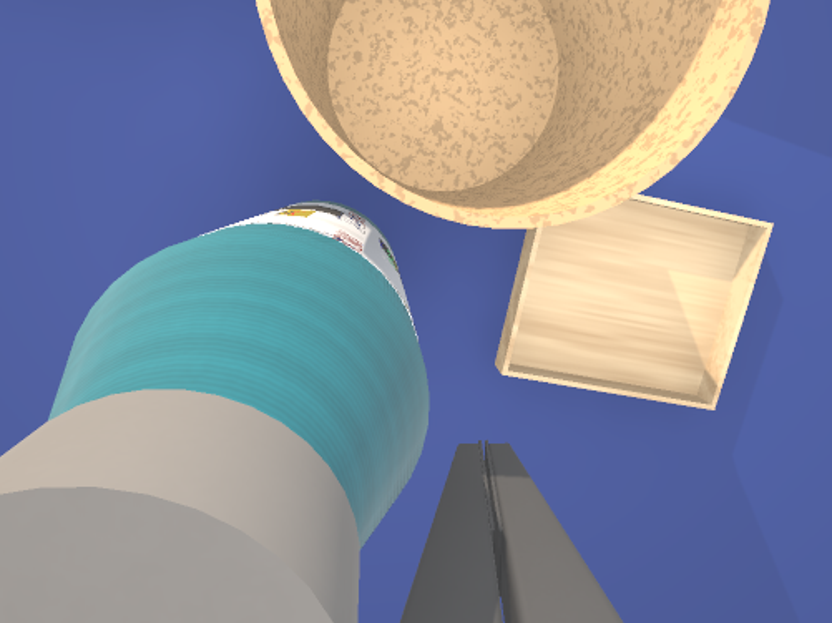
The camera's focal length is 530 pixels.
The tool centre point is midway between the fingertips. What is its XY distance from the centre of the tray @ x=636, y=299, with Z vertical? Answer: 6.4 cm
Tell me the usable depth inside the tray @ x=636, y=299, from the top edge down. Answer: 0.8 cm
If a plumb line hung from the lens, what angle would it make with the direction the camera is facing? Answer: 15 deg
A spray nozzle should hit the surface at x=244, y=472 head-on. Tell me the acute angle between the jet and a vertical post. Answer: 90 deg
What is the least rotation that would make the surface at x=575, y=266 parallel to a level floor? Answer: 0 deg
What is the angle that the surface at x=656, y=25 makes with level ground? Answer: 89 deg
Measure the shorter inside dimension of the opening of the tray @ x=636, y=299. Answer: 5.9 cm
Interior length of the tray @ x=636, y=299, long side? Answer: 7.0 cm
